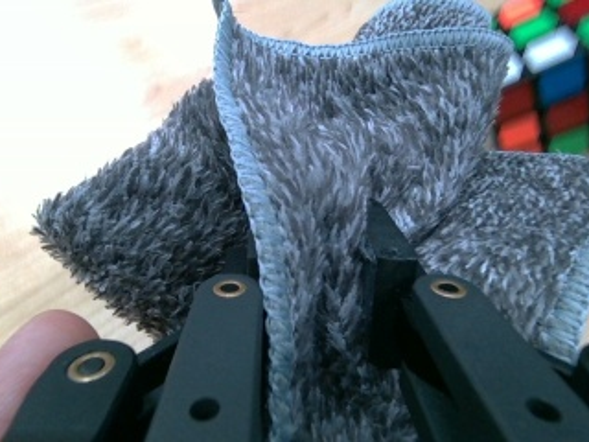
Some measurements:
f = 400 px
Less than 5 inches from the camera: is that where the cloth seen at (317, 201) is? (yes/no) yes
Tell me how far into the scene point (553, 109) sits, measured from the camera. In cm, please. ~17.3 centimetres
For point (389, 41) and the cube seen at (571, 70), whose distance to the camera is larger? the cube seen at (571, 70)
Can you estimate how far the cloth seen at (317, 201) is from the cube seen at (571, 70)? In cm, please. ~13.7 centimetres
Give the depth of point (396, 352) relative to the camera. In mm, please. ~84 millimetres
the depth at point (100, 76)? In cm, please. ~27.3 centimetres
